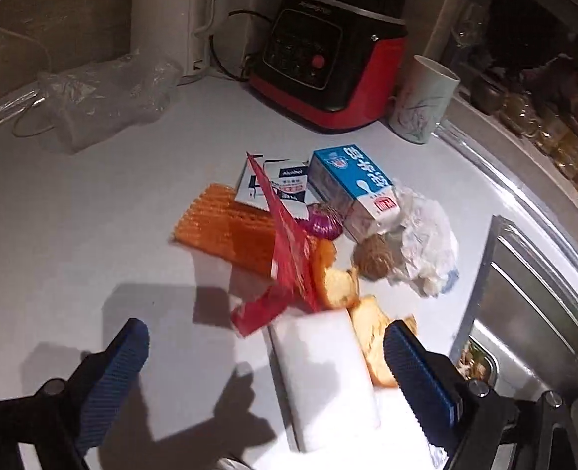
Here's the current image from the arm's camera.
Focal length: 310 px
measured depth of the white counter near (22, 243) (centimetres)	22
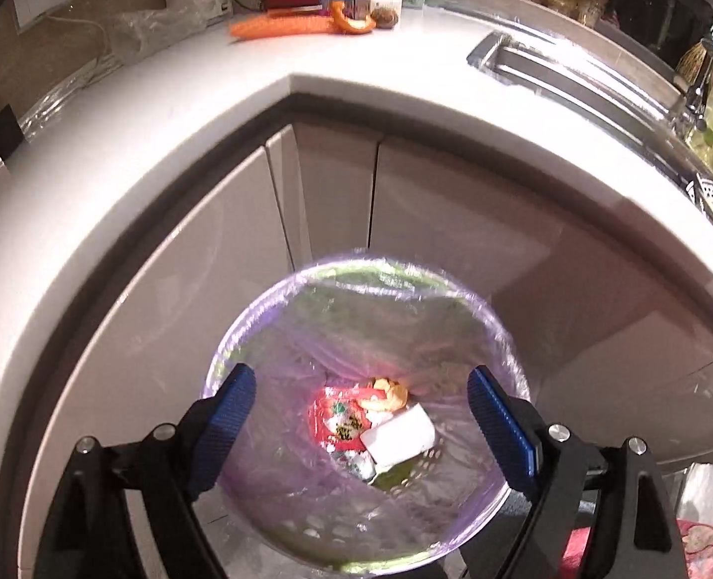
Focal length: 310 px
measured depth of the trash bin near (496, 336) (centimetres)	25
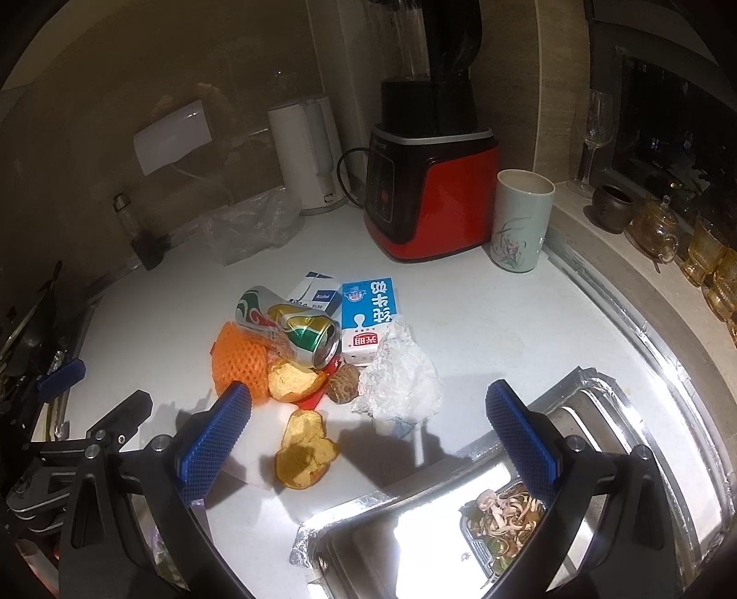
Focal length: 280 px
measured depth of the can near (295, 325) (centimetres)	26
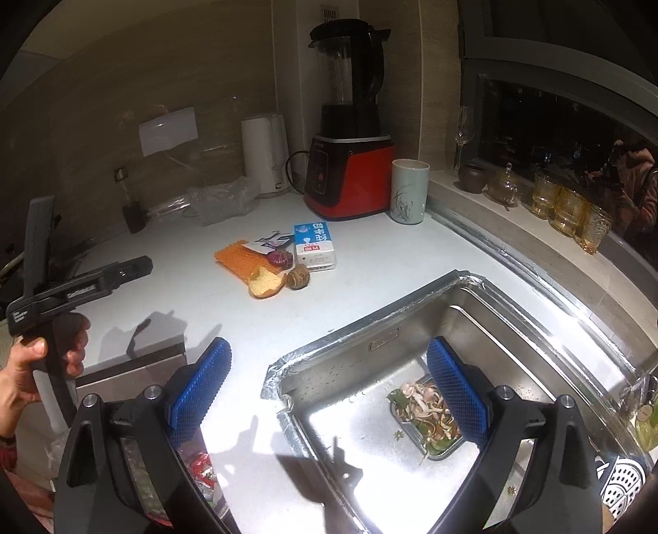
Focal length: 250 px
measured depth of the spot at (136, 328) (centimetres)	34
